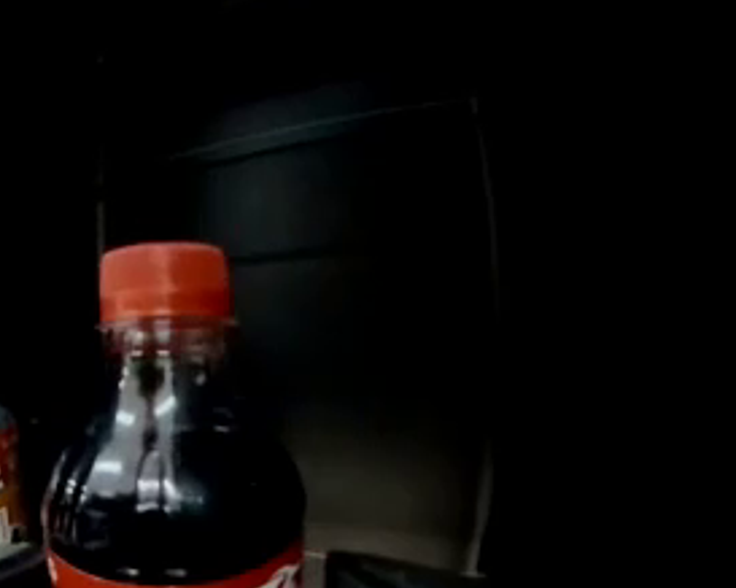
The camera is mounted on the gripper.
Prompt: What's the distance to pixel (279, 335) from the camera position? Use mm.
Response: 266 millimeters

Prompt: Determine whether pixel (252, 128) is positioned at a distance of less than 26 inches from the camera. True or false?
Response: true

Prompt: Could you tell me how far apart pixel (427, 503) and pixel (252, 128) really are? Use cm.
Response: 27.3 centimeters

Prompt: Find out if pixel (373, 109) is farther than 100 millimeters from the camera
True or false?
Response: true

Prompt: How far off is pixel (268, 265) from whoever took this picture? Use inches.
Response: 10.6 inches

